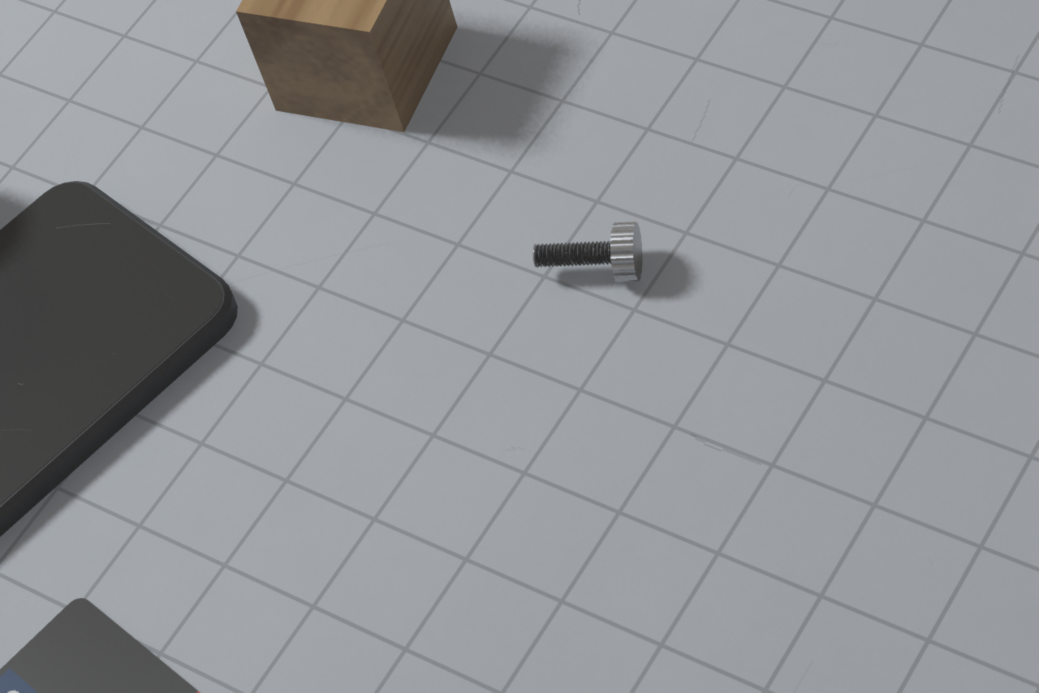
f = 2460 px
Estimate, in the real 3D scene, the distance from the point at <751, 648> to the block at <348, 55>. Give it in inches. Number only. 7.5
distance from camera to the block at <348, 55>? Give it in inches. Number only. 24.5
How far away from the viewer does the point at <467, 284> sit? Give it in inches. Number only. 23.9
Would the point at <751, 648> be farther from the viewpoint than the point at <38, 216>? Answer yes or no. no
